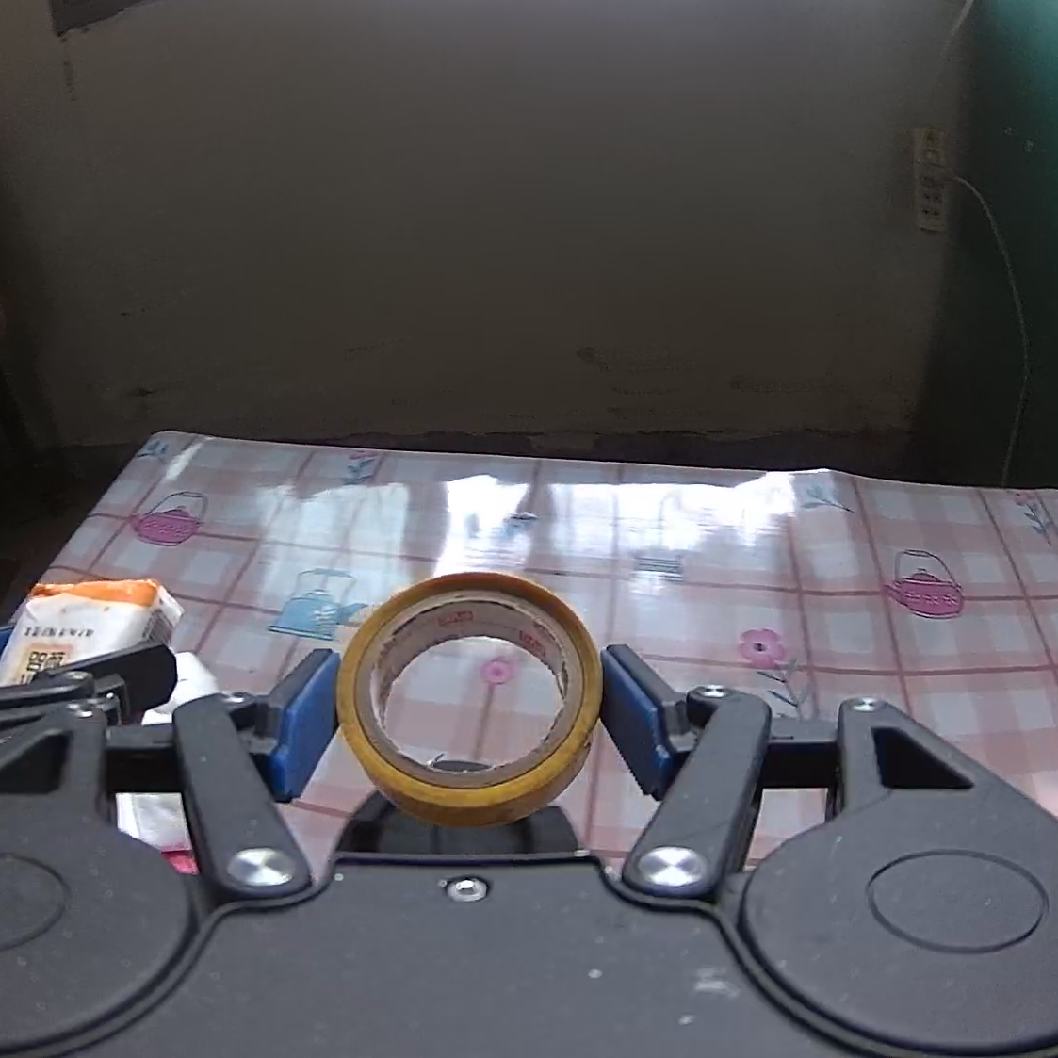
**Is the breadth of the yellow tape roll at (429, 613) smaller than 4.7 inches?**
yes

**Depth to the yellow tape roll at (429, 613), please. (Unit: inches) No need to be exact.**
6 inches

